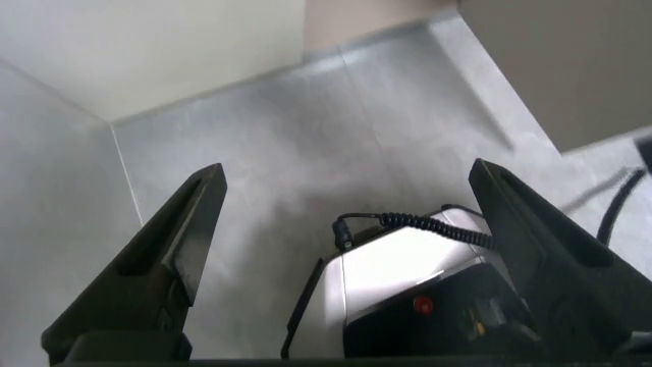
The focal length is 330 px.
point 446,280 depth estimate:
514 mm
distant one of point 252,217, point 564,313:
Point 252,217
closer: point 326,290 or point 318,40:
Point 326,290
